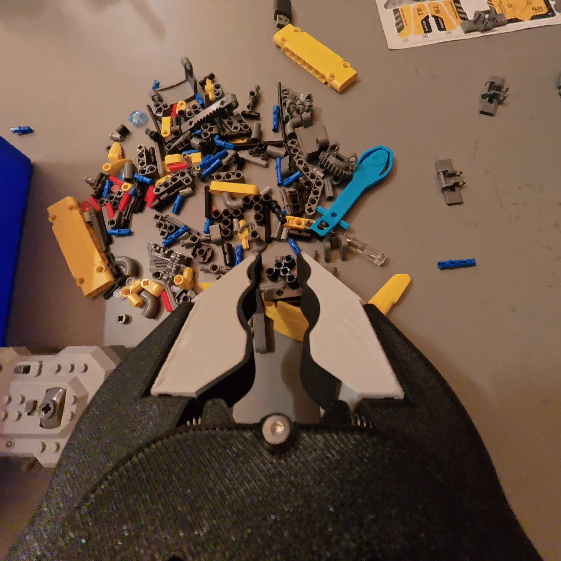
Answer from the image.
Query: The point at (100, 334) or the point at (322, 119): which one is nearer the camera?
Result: The point at (100, 334).
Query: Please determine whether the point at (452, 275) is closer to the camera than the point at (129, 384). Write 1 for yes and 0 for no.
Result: 0
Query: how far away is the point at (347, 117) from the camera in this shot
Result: 20.4cm.
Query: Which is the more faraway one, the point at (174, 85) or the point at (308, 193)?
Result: The point at (174, 85).
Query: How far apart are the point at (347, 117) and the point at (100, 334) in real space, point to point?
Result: 26.6cm.
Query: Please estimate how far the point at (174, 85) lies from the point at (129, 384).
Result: 27.4cm.
